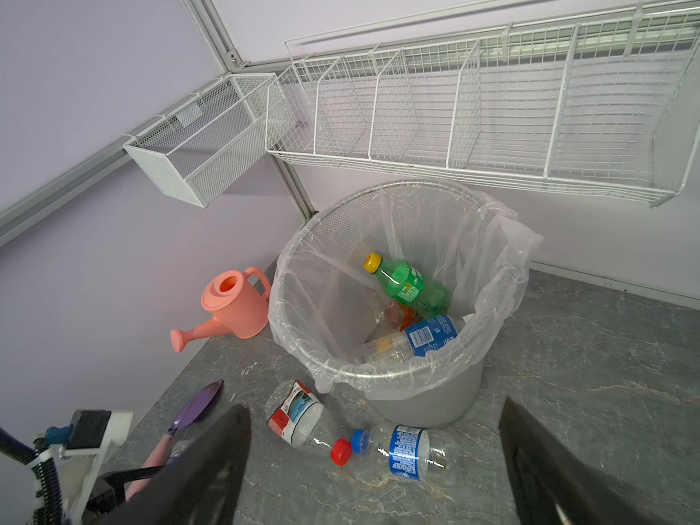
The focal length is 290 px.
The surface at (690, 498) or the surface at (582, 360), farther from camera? The surface at (582, 360) is deeper.
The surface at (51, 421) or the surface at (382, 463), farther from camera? The surface at (51, 421) is deeper.
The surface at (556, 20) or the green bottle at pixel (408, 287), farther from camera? The green bottle at pixel (408, 287) is deeper.
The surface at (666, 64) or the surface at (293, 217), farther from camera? The surface at (293, 217) is deeper.
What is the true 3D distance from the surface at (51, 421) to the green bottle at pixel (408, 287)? Best guess: 67.9 cm.
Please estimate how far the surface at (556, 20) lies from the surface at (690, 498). Roughly 55.2 cm in a straight line.
